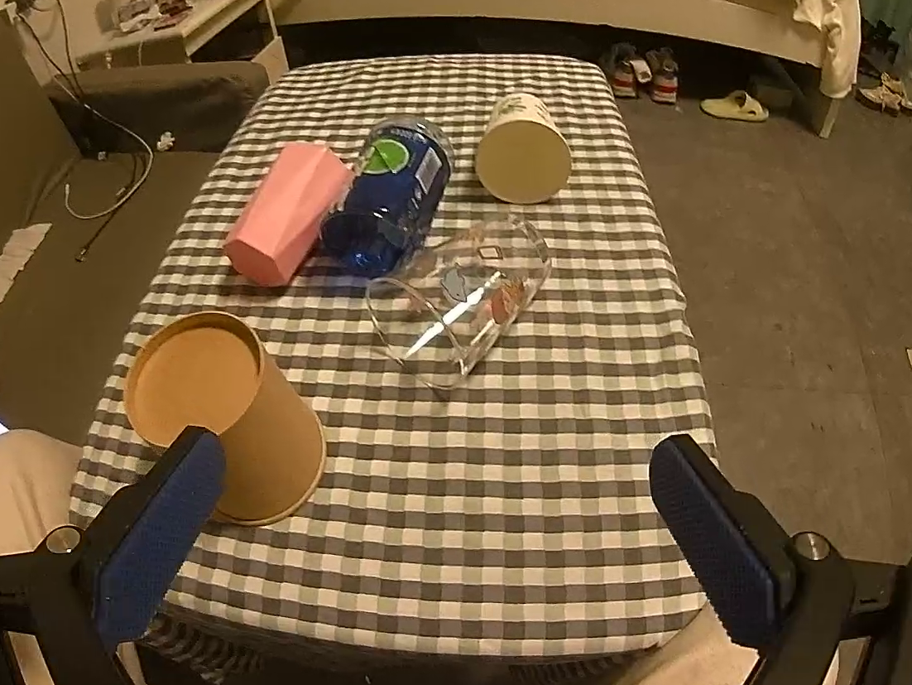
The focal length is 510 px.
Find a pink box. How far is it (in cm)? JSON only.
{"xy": [272, 236], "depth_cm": 32.3}
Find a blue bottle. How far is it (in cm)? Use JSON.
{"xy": [382, 218], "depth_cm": 30.7}
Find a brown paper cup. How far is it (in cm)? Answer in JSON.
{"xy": [203, 371], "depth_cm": 21.8}
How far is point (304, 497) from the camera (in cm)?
25.0
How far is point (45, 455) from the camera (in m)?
0.27
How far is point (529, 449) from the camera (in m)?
0.27
